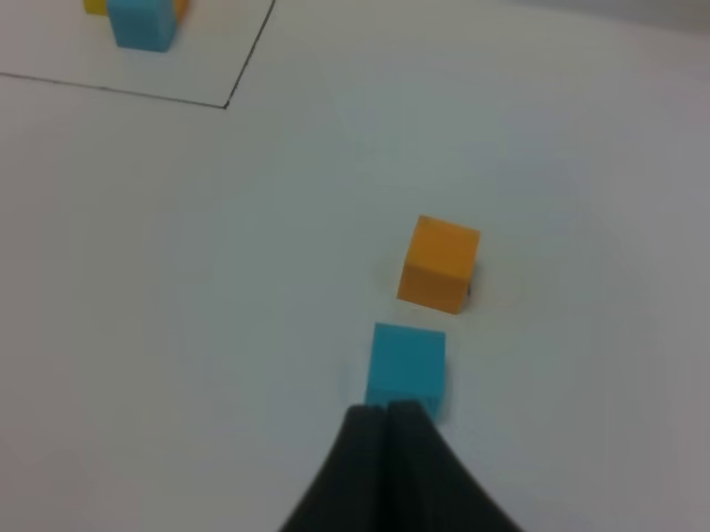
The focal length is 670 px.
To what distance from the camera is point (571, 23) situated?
636mm

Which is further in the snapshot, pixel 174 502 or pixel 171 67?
pixel 171 67

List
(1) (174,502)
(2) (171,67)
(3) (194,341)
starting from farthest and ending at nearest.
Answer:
(2) (171,67), (3) (194,341), (1) (174,502)

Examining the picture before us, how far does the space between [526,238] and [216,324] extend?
218mm

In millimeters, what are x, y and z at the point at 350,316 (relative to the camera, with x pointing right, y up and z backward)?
(-5, -31, -418)

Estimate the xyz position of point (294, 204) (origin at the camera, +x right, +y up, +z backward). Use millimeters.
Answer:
(-44, 44, -470)

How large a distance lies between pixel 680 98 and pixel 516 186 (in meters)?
0.196

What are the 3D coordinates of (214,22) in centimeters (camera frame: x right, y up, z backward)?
(-12.3, 21.0, -58.5)

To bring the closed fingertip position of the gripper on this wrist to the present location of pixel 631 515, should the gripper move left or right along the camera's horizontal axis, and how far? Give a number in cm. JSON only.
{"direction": "right", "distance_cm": 14.1}

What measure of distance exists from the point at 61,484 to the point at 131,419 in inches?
1.77

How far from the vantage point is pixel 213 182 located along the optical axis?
47.6 centimetres

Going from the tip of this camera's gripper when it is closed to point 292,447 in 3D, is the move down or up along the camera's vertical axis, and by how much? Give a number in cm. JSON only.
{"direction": "down", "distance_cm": 6.7}

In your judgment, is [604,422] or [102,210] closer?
[604,422]

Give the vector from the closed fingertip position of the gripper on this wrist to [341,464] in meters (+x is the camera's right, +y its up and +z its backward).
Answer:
(-0.005, 0.003, 0.026)

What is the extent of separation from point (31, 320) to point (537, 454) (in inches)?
11.72

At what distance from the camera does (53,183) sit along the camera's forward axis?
0.462 m

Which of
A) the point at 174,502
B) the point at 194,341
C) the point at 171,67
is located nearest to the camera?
the point at 174,502

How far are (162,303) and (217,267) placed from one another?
1.63 inches

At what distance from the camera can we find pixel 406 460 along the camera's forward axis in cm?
9.5

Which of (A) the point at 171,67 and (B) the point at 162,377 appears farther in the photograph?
(A) the point at 171,67

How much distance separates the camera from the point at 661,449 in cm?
38.1

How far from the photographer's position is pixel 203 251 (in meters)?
0.438

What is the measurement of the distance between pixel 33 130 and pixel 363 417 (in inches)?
18.27

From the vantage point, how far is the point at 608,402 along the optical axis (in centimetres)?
39.7

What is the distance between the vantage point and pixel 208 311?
41.1 cm

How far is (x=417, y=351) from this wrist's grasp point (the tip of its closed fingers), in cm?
24.5

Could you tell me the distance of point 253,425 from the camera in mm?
370
